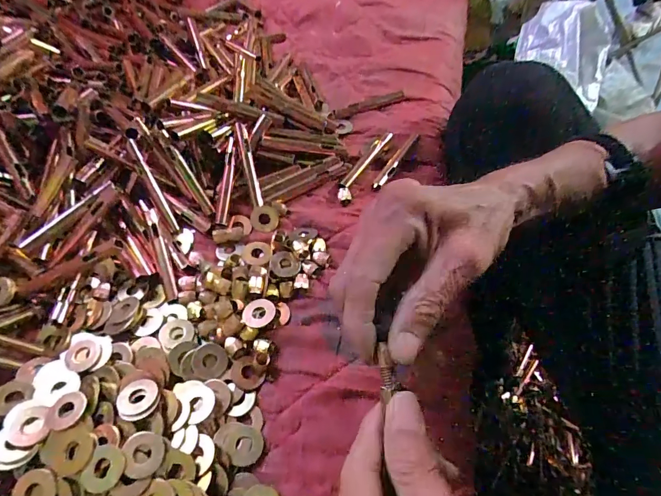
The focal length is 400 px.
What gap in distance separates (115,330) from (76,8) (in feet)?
1.53

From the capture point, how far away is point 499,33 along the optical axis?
140.4cm

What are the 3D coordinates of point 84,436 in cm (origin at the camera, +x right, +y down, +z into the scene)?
(-14.8, 11.4, 23.6)

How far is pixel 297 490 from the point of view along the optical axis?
24.4 centimetres

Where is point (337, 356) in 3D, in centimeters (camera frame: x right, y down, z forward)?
(0.5, 7.8, 28.4)

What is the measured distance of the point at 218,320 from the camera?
11.51 inches

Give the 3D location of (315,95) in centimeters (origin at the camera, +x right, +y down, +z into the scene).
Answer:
(-1.7, -17.1, 44.7)

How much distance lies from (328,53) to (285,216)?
27.6cm

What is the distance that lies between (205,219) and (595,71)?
0.95 m

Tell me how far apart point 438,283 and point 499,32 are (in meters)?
1.50

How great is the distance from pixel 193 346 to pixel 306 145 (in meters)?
0.21

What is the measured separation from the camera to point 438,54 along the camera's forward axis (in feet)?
1.68

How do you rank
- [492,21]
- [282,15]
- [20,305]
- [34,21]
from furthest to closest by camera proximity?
[492,21] > [282,15] > [34,21] > [20,305]

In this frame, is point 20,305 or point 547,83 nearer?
point 20,305

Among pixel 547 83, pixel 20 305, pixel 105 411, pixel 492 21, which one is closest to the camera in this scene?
pixel 105 411

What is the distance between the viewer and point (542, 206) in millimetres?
274

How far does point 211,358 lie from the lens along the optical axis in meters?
0.28

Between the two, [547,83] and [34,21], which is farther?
[547,83]

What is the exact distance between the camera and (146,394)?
25.0 centimetres

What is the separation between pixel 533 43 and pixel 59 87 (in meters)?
0.75

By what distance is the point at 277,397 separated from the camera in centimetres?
27.5

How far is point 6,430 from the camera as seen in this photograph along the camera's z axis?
0.783 ft

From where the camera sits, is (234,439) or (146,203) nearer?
(234,439)
